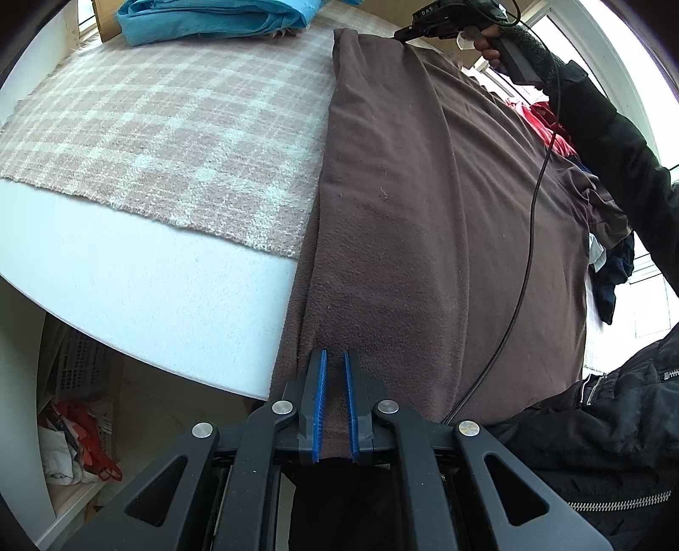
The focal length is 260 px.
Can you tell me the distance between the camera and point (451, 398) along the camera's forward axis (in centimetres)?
12.8

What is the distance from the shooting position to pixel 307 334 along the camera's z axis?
0.112m

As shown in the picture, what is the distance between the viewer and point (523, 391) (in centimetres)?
16.7

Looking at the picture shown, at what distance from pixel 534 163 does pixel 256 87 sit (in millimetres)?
403

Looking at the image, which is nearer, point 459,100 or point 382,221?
point 382,221

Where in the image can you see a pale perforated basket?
[76,364]

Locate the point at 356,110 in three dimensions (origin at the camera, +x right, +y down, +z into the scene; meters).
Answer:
(0.014, -0.121, 0.150)

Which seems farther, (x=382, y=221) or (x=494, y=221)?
(x=494, y=221)

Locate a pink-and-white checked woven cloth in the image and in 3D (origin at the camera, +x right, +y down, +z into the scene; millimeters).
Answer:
[169, 126], at (-107, -102, 119)

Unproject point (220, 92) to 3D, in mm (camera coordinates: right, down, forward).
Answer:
(-84, -141, 138)

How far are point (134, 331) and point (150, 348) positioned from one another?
0.038ft

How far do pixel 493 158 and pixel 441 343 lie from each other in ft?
0.792

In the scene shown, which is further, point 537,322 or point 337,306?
point 537,322

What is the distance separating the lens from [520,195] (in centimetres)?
23.7

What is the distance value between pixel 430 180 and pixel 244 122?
0.428ft

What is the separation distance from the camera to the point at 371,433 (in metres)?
0.066

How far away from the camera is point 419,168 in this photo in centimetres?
15.7

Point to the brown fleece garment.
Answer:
(446,211)

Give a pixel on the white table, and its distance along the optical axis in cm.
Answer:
[169,292], 10.4 cm

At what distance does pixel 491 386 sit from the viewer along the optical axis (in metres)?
0.154

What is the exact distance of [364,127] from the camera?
147 millimetres
